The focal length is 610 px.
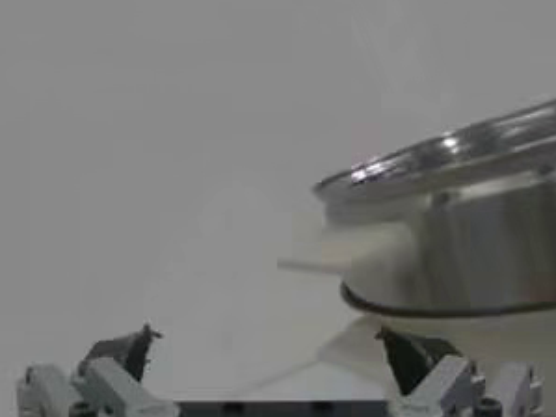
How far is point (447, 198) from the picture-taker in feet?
0.897

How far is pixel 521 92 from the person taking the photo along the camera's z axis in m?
0.779

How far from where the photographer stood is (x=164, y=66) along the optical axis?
66.6 centimetres

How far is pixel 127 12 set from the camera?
2.129ft

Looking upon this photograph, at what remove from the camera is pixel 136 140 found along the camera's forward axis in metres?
0.665

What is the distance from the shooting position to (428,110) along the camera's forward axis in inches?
29.40

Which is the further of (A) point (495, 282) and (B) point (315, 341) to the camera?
(B) point (315, 341)

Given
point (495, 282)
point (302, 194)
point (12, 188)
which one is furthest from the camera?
point (302, 194)

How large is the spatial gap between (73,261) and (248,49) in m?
0.306

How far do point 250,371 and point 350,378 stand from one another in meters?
0.124

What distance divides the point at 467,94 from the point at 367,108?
13.2 centimetres

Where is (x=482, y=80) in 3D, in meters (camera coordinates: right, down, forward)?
(0.249, -0.156, 0.764)

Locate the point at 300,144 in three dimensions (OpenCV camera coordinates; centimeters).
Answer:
(2.5, -7.4, 71.1)

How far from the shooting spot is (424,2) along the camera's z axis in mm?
739

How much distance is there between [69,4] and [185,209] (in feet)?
0.826

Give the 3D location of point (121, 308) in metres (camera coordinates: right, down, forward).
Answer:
(-0.175, 0.111, 0.675)

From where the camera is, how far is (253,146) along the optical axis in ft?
2.290

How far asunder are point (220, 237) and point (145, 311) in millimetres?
118

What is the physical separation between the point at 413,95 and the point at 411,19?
0.296ft

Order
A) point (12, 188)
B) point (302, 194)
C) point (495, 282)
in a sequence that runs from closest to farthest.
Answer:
point (495, 282) < point (12, 188) < point (302, 194)

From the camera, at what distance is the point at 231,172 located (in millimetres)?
694

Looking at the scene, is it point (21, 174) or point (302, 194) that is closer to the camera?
point (21, 174)

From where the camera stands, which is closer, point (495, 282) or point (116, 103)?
point (495, 282)
